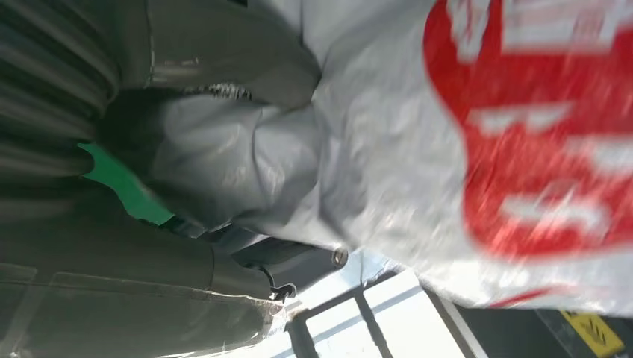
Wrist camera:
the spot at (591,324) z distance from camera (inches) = 8.6
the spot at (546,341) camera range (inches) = 8.7
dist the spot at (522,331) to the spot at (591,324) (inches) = 1.7
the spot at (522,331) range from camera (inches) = 8.9
